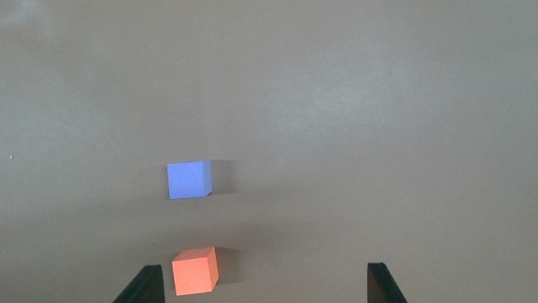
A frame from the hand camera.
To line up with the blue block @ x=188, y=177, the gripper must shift left.
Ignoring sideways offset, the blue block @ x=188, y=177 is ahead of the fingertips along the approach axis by 0.418 meters.
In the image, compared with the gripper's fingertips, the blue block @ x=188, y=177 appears higher.
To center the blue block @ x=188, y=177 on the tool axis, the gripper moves 0.154 meters left and 0.046 meters down.
